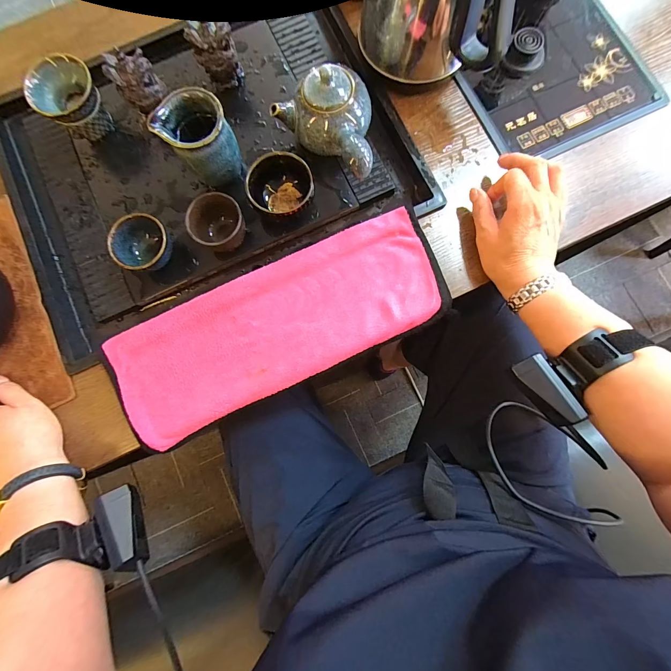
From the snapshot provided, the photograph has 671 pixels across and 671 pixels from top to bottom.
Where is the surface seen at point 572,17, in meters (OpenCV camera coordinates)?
(0.303, -0.408, 0.392)

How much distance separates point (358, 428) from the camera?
2.780ft

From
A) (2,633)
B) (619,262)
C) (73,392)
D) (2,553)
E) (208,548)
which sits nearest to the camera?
(2,633)

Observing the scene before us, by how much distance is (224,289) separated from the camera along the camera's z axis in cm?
34.6

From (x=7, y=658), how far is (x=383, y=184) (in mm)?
493

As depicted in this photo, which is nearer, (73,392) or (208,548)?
(73,392)

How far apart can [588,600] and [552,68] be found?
548 millimetres

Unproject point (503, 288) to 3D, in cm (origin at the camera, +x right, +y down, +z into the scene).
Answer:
(18.0, -5.1, 32.8)

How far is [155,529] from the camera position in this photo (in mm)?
785

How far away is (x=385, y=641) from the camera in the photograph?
6.80 inches

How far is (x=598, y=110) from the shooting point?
1.235 ft

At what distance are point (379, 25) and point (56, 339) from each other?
1.672ft

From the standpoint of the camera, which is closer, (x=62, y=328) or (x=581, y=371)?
(x=581, y=371)

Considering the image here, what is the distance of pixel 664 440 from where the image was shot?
231mm

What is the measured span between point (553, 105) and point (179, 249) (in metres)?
0.51

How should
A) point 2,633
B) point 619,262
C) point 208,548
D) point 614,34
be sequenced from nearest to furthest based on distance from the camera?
1. point 2,633
2. point 614,34
3. point 208,548
4. point 619,262

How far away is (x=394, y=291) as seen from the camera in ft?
1.14

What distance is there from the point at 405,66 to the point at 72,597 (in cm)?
60.5

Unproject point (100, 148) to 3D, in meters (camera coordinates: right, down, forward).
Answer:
(-0.310, -0.247, 0.404)

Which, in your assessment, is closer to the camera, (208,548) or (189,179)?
(189,179)

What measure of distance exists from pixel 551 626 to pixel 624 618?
3.1 centimetres

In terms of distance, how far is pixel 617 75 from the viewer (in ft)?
1.25

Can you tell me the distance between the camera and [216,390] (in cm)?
33.7
